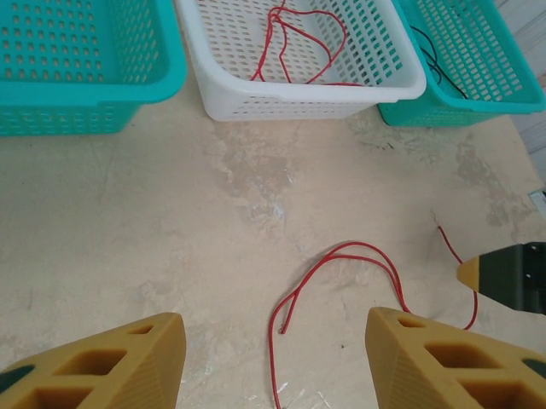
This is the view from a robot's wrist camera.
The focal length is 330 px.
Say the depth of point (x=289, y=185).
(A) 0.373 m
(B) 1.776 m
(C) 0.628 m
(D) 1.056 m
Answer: (A) 0.373 m
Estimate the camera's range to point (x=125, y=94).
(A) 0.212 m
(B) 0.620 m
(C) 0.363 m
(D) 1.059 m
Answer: (A) 0.212 m
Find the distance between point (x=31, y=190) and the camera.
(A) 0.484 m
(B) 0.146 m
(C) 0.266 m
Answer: (C) 0.266 m
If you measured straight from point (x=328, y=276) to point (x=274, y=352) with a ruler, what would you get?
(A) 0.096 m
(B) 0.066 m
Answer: (A) 0.096 m
